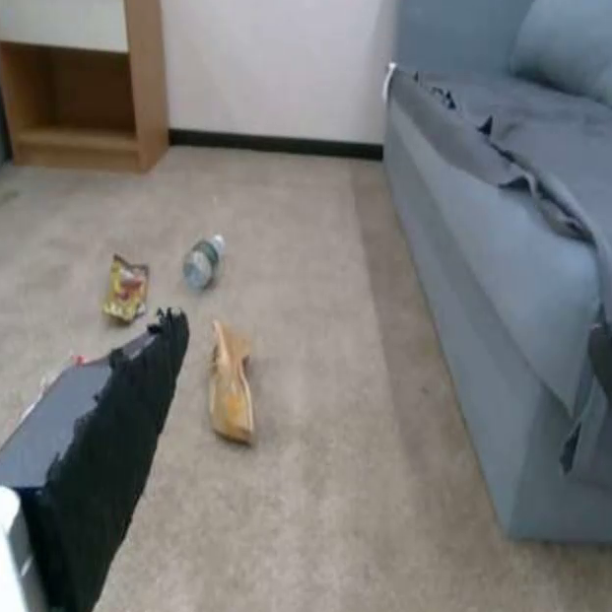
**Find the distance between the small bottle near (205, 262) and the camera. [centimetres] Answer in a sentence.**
The small bottle near (205, 262) lies at roughly 99.3 cm from the camera.

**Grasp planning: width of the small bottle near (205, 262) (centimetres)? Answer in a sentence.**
The estimated width of the small bottle near (205, 262) is 7.6 cm.

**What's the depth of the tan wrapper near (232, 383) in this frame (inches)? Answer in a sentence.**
The tan wrapper near (232, 383) lies at roughly 27.4 in from the camera.

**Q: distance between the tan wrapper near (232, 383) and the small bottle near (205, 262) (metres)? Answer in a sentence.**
Measured in 3D, the distance from the tan wrapper near (232, 383) to the small bottle near (205, 262) is 0.361 m.

